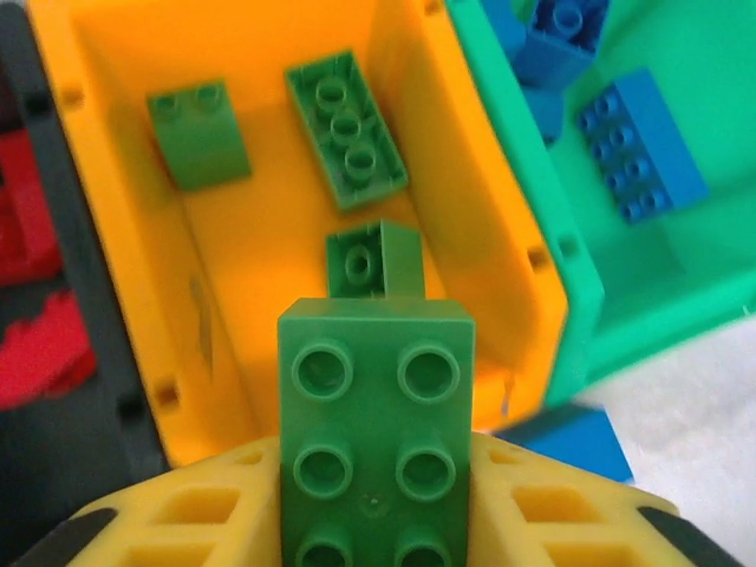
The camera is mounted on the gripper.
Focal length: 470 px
Gripper needs to go left or right to reach the orange-yellow bin @ column 266, row 282? Tell me briefly. Answer: Left, no doubt.
After a 27 centimeters push forward along its pointing axis, is the end effector still shy of the orange-yellow bin @ column 266, row 282? True or false? Answer: false
